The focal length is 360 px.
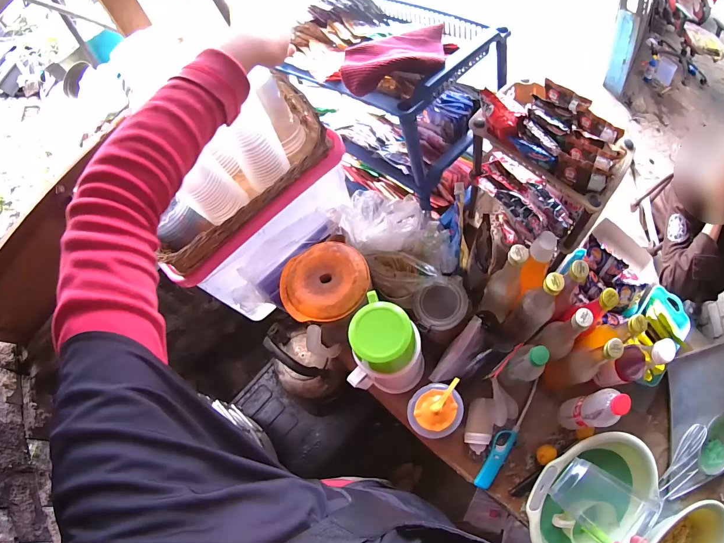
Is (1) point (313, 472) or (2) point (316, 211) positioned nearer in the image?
(2) point (316, 211)

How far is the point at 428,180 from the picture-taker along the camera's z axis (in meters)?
0.580

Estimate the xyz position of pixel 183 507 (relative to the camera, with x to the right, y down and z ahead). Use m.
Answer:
(-0.086, 0.119, 0.136)

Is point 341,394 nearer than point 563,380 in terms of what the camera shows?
No

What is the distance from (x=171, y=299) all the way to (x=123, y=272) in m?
0.781

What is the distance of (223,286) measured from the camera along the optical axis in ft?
1.946

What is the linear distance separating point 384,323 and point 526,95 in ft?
1.482

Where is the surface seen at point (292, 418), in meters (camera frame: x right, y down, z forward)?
(-0.186, 0.409, 0.932)

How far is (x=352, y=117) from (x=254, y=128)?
0.259m

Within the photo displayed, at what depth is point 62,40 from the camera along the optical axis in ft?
3.747

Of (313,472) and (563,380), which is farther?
(313,472)

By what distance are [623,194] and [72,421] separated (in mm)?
1183

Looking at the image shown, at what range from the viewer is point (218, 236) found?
0.501 m

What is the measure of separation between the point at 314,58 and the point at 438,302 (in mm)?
463

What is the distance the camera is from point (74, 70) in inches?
44.53

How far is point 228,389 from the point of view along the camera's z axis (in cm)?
126.4

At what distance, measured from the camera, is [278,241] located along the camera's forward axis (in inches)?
23.78

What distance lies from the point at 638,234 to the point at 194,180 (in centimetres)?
105.7

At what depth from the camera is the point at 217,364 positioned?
46.76 inches

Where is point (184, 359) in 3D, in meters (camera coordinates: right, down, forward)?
(-0.544, 0.277, 1.000)

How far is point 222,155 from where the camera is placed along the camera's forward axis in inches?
19.90
